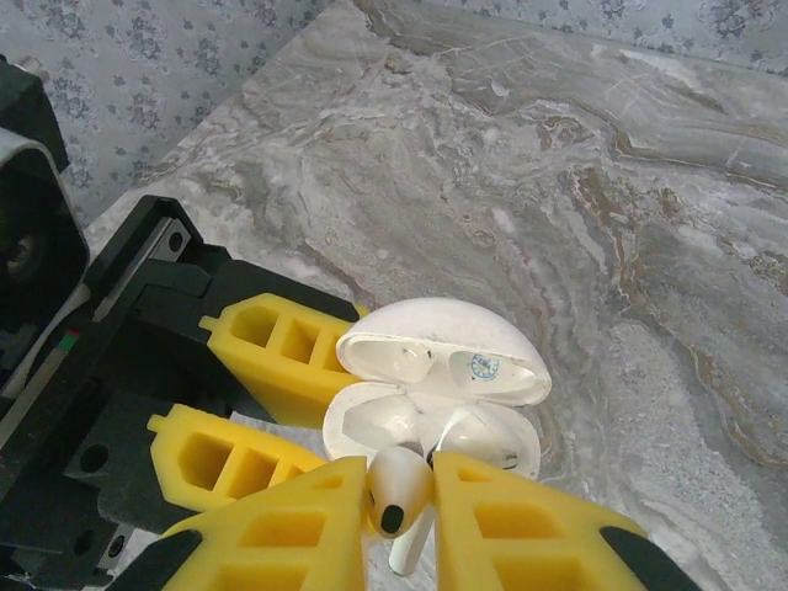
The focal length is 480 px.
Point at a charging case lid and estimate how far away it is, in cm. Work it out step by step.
Location: (427, 345)
Edges: (346, 333), (542, 361)
Apparent size = sqrt((542 - 346)**2 + (361 - 333)**2) = 198 px
True size ~ 4.2 cm
Depth = focal length * true size / apparent size = 480 * 4.2 / 198 = 10.2 cm
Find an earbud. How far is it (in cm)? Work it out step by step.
Location: (398, 474)
Edges: (400, 446), (400, 534)
Apparent size = 534 - 446 = 88 px
True size ~ 1.5 cm
Depth = focal length * true size / apparent size = 480 * 1.5 / 88 = 8.2 cm
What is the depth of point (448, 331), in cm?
10.1
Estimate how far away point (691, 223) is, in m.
0.390
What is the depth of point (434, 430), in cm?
10.4
